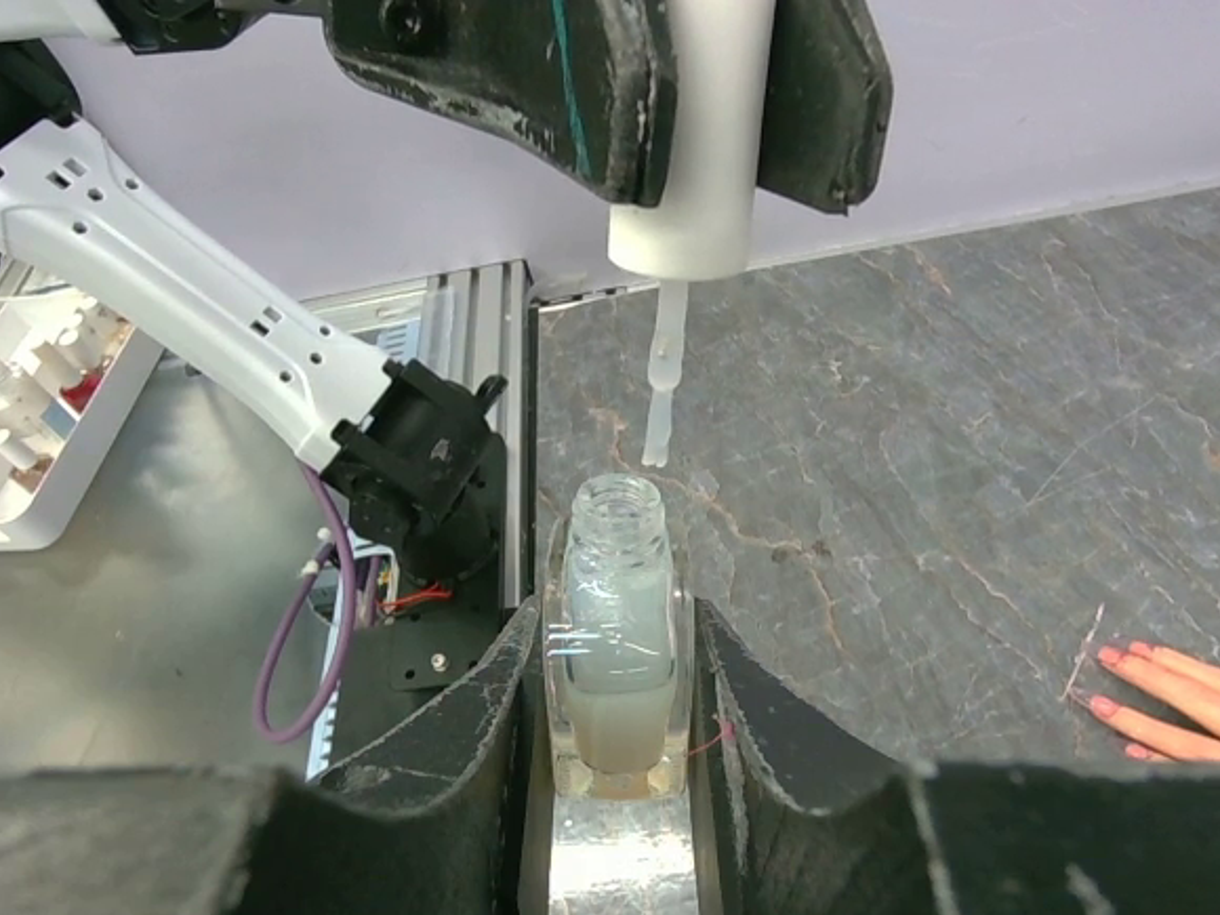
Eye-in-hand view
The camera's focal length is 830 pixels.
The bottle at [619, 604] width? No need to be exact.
Around 0.02 m
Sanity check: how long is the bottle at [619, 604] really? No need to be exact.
Around 0.05 m
